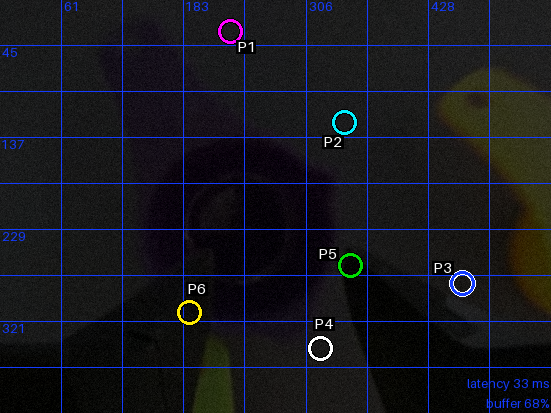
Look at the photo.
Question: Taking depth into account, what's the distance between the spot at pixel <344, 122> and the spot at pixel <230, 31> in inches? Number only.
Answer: 2.5

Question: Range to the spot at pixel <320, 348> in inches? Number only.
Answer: 6.5

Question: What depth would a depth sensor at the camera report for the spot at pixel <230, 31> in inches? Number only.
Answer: 6.5

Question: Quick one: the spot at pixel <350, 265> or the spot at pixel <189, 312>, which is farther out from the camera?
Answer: spot at pixel <350, 265>

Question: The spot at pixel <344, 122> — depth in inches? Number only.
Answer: 6.6

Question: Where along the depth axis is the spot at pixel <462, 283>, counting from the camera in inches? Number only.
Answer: 6.7

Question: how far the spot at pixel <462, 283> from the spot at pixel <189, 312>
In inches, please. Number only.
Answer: 5.3

